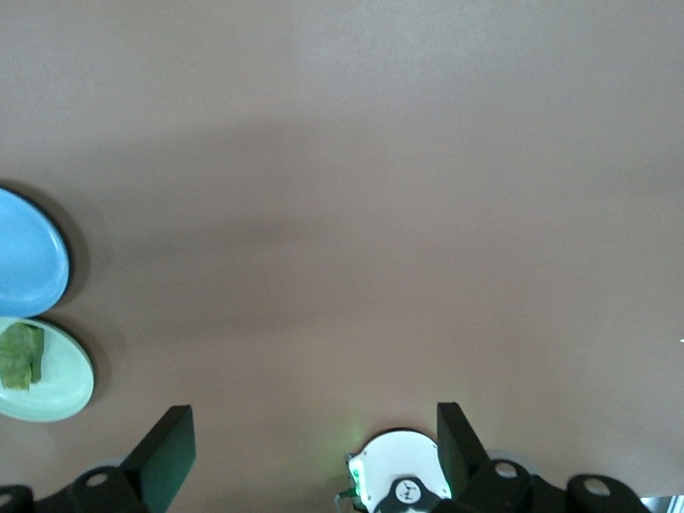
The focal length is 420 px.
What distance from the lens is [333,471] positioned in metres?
0.780

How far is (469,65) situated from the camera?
49.5 centimetres

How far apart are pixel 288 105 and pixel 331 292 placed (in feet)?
0.880

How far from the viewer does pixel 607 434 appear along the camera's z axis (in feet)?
2.492

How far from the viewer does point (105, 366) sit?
2.177 feet

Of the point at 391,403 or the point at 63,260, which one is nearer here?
the point at 63,260

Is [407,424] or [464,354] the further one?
[407,424]

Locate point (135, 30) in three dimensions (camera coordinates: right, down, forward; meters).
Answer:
(-0.240, -0.262, 0.470)

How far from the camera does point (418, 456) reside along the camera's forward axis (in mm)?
693

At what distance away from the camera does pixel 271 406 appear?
0.707 metres

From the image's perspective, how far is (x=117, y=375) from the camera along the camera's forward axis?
2.206 feet

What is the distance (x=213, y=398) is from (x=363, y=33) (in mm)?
597

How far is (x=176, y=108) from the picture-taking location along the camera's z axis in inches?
19.93

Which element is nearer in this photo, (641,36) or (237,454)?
(641,36)

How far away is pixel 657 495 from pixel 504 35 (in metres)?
0.937

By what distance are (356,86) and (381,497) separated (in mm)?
608

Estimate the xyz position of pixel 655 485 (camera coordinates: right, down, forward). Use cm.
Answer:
(62.3, 45.6, 82.2)
